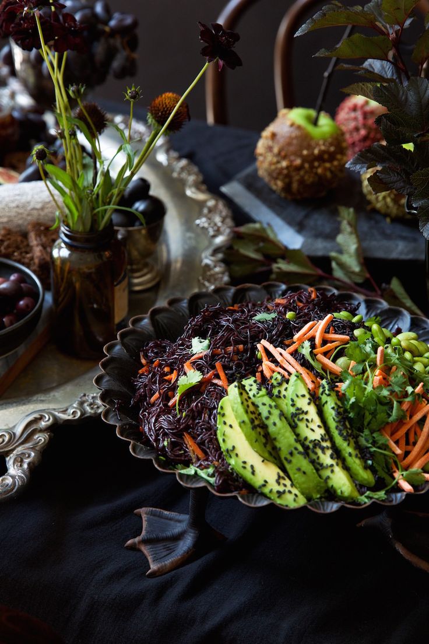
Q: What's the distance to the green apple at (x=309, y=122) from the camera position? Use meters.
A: 1.000 m
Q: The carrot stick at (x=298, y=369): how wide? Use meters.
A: 0.005 m
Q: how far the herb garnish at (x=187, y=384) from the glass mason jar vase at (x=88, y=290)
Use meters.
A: 0.161 m
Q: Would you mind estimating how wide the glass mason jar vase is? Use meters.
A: 0.060 m
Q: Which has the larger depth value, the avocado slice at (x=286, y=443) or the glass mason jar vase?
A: the glass mason jar vase
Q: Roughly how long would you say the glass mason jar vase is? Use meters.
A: 0.099 m
